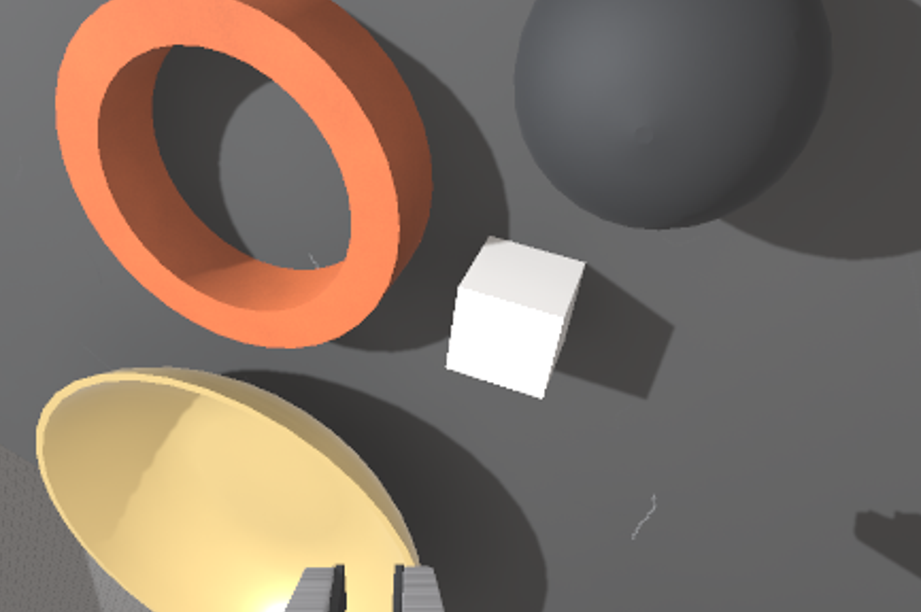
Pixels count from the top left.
### Aligning with the cube. Lateral correction? Vertical correction?
right 1.2 in / up 0.6 in

### Tool tip moves 15 in along its heading. Still short of the bowl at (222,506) afterwards? Return a boolean.
false

### Compute the displacement from the fingertips to the ball in the end-effector frame.
right 1.9 in / up 3.2 in / forward 1.0 in

### My fingers vs the roll of tape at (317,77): how far apart, left to right?
left 0.6 in

### Tell me the end-effector-frame translation to the spot at (607,15).
right 1.5 in / up 3.5 in / forward 1.3 in

### Sideways adjustment for the bowl?
left 3.1 in

### What distance along the pointing axis separates the jaws from the roll of tape?
approximately 3.3 in

